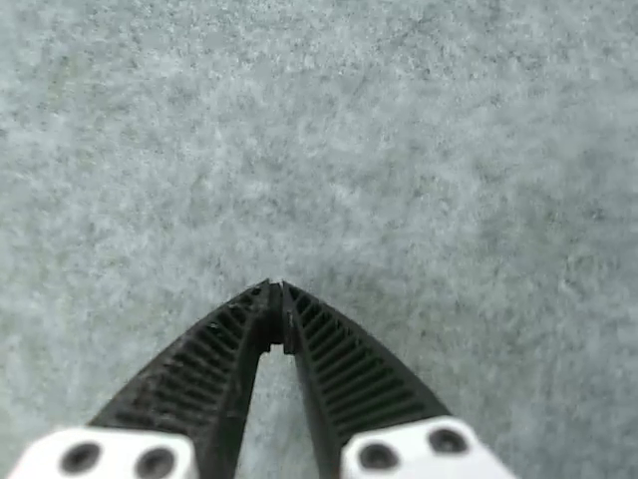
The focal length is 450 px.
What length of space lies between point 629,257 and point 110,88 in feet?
0.600

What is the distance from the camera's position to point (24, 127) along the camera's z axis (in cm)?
15.6

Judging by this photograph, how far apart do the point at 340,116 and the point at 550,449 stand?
0.408ft

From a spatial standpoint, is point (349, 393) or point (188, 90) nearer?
point (349, 393)

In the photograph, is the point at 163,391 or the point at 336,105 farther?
the point at 336,105

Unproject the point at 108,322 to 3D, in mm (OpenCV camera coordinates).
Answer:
(-66, 29, 146)

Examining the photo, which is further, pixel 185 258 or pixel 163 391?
pixel 185 258

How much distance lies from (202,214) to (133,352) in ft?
0.162

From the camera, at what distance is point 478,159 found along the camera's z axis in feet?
0.501

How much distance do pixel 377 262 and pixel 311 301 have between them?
36 millimetres

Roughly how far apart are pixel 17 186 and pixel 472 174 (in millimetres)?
153

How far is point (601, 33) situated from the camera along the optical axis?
15.8 cm

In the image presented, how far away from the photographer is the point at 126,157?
15.4cm

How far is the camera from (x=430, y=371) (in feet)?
0.467

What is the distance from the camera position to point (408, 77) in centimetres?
15.7

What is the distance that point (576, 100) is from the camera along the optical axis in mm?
155

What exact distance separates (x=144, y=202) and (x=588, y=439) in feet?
0.523

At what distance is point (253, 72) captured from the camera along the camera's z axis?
158mm

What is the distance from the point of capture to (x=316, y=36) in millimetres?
159

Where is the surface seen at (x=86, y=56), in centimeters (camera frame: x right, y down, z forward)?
(-8.0, -6.2, 16.0)

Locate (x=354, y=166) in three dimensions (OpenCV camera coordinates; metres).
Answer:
(0.014, -0.023, 0.153)
